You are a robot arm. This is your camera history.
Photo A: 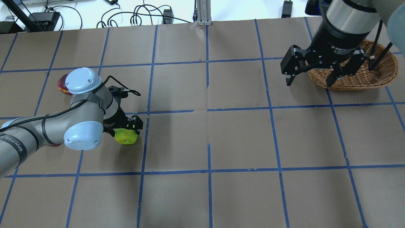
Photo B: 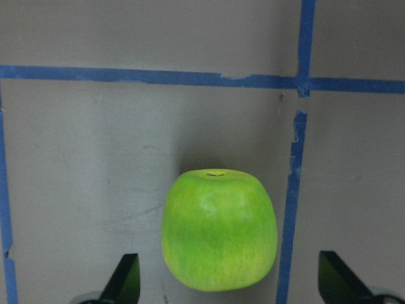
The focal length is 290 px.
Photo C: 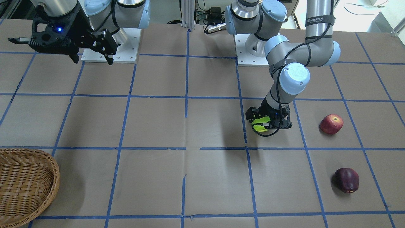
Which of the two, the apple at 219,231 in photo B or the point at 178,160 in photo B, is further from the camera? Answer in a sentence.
Given the apple at 219,231 in photo B and the point at 178,160 in photo B, the farther one from the lens is the point at 178,160 in photo B.
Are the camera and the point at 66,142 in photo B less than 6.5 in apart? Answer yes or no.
No.
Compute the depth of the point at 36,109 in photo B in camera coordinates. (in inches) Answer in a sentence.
The distance between the lens and the point at 36,109 in photo B is 8.8 in.
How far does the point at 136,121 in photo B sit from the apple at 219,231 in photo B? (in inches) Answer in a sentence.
The point at 136,121 in photo B lies at a distance from the apple at 219,231 in photo B of about 4.2 in.
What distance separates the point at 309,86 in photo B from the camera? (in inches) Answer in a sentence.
From where the picture was taken, the point at 309,86 in photo B is about 8.6 in away.
